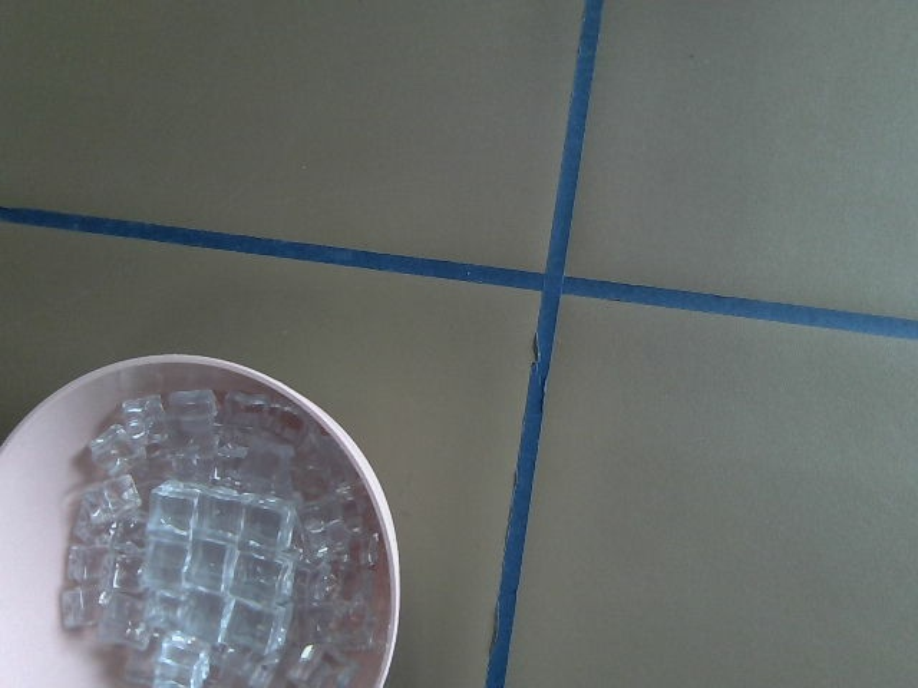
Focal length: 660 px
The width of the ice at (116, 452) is 22 mm.
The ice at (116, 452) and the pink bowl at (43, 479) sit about 34 mm from each other.
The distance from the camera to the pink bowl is 326 mm.
